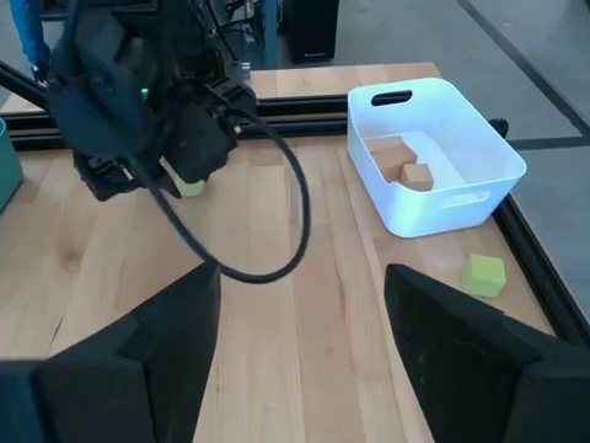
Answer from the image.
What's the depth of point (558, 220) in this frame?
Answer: Point (558, 220) sits about 1.586 m away.
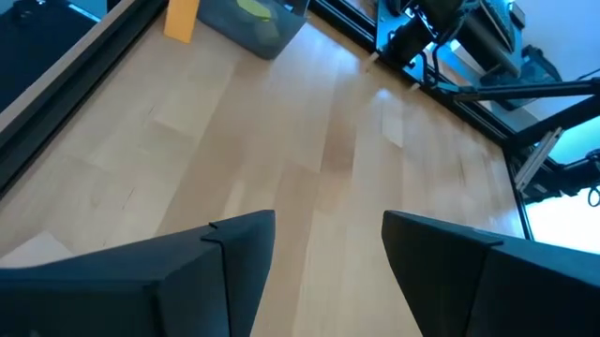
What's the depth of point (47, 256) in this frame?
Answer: Point (47, 256) sits about 0.203 m away.
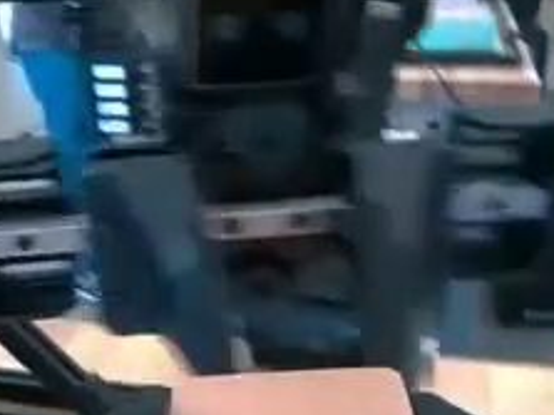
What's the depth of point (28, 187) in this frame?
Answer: Point (28, 187) sits about 0.234 m away.
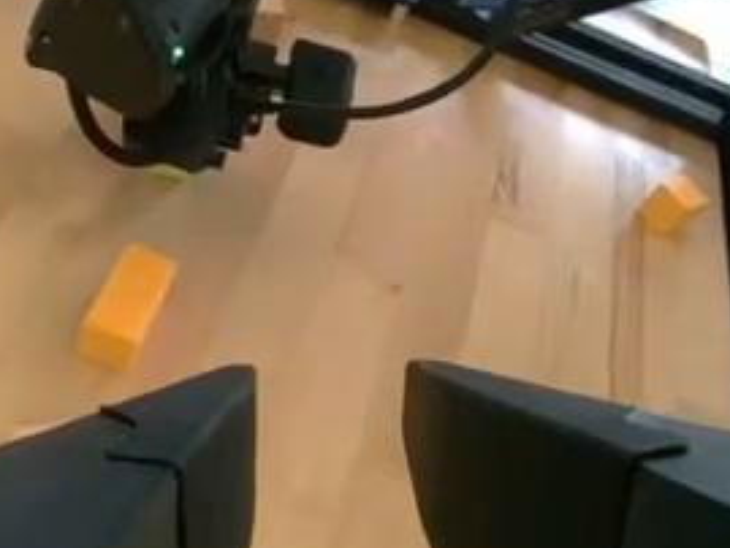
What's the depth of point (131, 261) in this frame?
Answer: Point (131, 261) sits about 0.464 m away.
